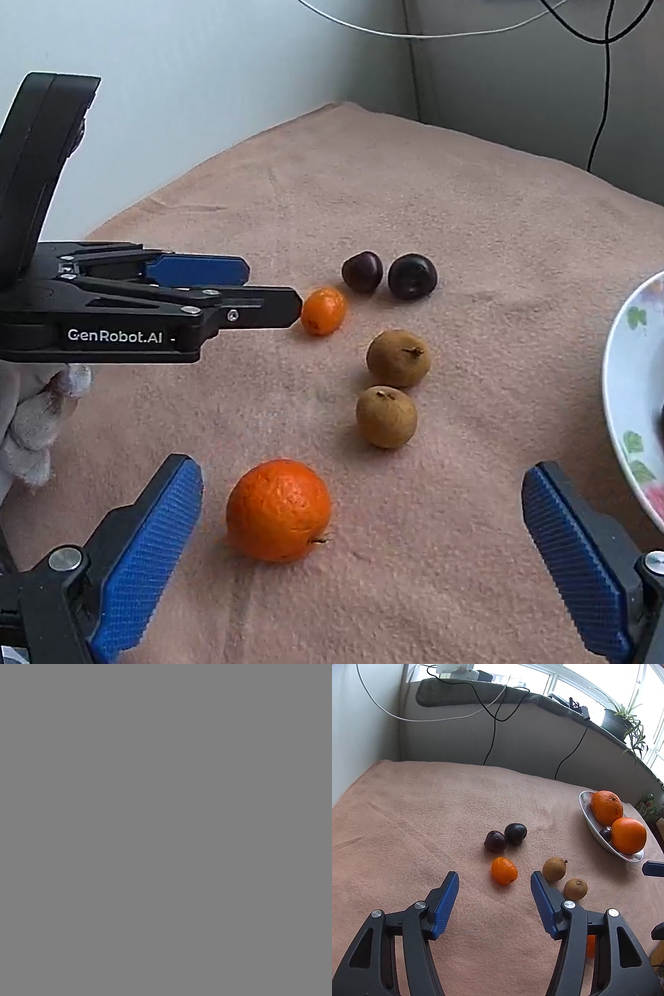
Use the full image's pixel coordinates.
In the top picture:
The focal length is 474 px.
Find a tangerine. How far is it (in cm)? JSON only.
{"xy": [277, 509], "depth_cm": 15.4}
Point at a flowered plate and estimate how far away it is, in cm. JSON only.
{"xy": [655, 345], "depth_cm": 19.0}
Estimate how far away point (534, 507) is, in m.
0.104
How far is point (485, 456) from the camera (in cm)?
19.3
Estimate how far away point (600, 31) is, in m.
0.338
